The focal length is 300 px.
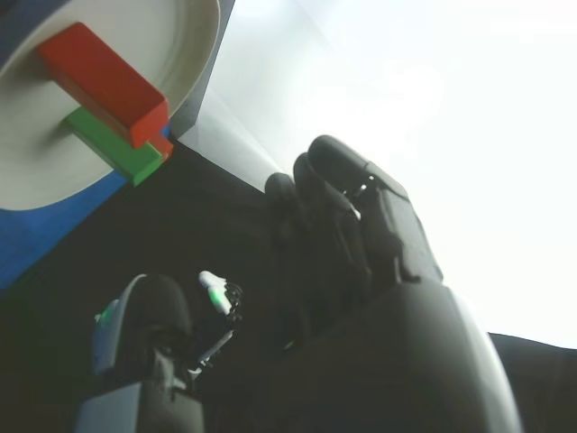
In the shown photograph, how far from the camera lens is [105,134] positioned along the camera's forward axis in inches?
8.47
